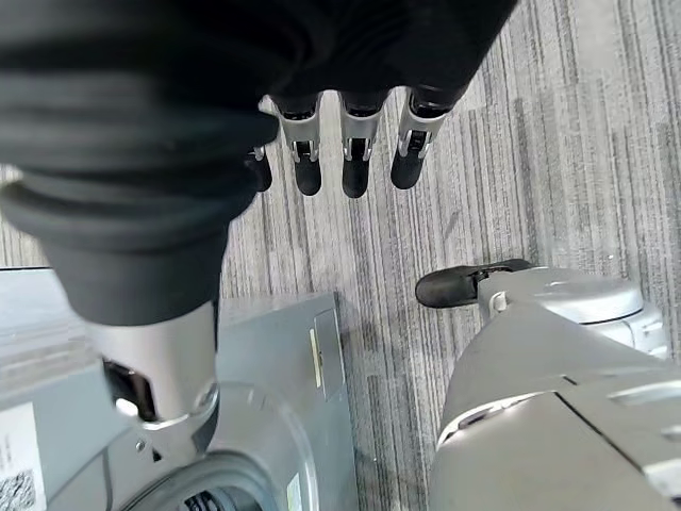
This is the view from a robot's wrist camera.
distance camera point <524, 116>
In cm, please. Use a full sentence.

Point <524, 116> lies at roughly 53.5 centimeters from the camera.

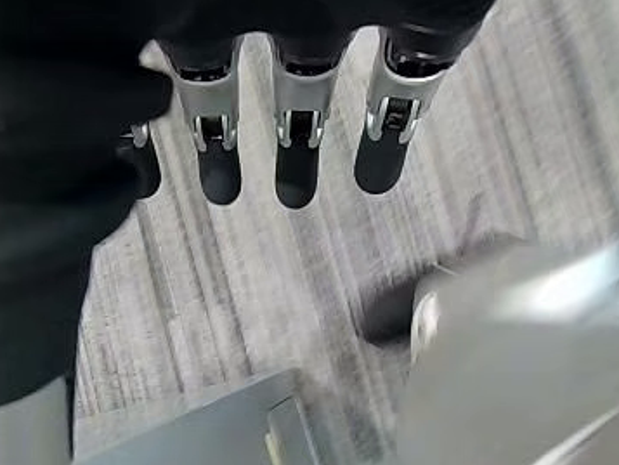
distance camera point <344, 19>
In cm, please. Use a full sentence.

Point <344, 19> lies at roughly 9.3 centimeters from the camera.

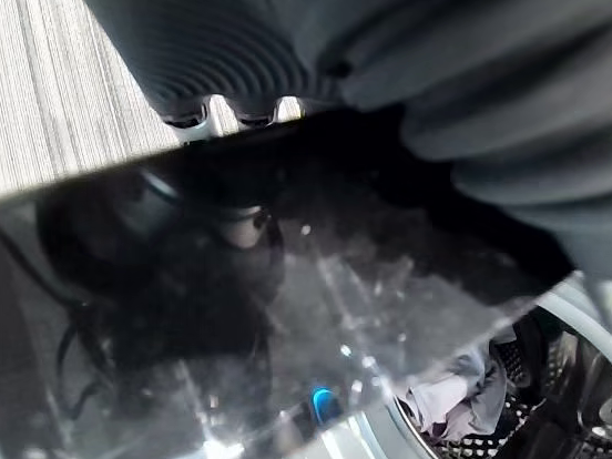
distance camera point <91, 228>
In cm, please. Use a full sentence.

Point <91, 228> lies at roughly 7.8 centimeters from the camera.

